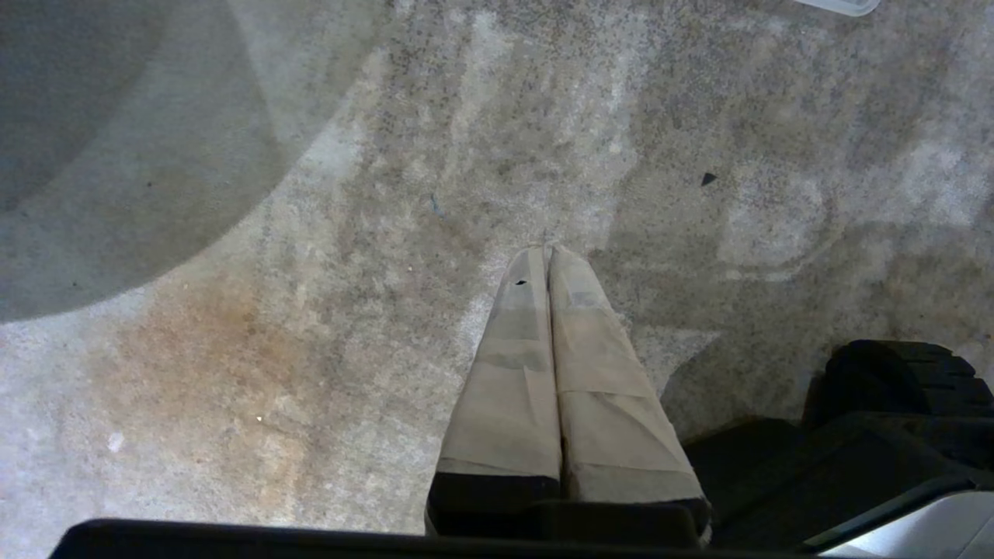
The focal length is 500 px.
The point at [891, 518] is 0.246 m above the floor.
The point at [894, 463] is 0.224 m above the floor.
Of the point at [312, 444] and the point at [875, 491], the point at [312, 444] is lower.
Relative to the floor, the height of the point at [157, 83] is 0.000 m.
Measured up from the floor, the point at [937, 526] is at 0.248 m.
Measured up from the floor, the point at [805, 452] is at 0.180 m.
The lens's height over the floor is 0.475 m.
